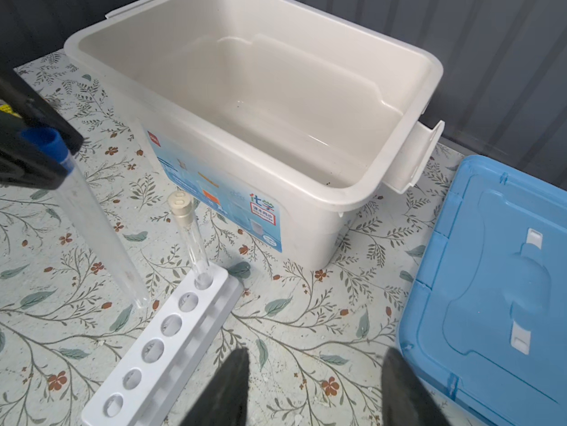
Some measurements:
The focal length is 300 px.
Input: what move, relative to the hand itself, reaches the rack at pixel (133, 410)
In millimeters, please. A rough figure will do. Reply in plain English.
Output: Roughly 136 millimetres to the left, 155 millimetres down and 75 millimetres forward.
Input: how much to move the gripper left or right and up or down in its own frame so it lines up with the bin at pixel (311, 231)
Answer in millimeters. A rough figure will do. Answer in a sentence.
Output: Aligning the claw with the bin at pixel (311, 231) in the end effector's frame takes 2 millimetres to the left and 68 millimetres down.
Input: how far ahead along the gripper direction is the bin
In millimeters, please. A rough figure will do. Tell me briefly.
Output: Roughly 168 millimetres.
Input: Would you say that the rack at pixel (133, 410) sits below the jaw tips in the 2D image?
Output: Yes.
